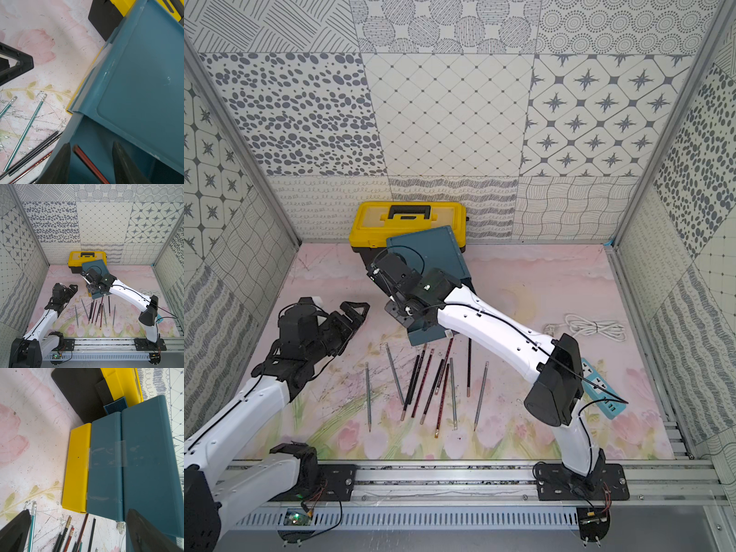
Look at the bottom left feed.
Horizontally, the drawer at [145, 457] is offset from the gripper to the right.
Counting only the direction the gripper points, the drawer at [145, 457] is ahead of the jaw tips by 87 millimetres.
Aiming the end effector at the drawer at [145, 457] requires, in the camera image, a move up.
